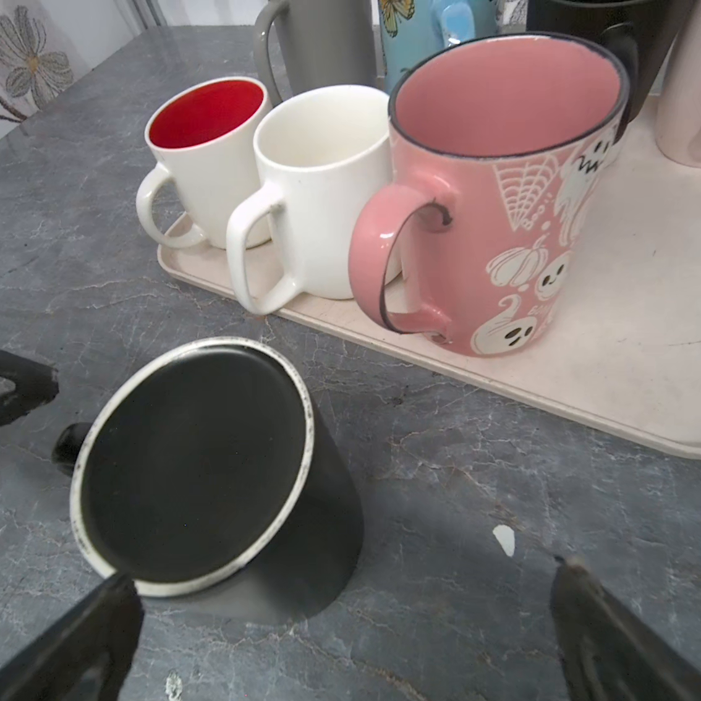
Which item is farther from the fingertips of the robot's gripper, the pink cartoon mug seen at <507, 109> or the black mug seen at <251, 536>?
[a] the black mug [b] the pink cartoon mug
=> b
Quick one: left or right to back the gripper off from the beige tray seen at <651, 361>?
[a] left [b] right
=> a
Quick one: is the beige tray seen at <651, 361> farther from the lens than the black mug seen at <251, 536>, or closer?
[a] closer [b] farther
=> b
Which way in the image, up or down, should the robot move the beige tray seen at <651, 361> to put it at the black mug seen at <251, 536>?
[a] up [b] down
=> b
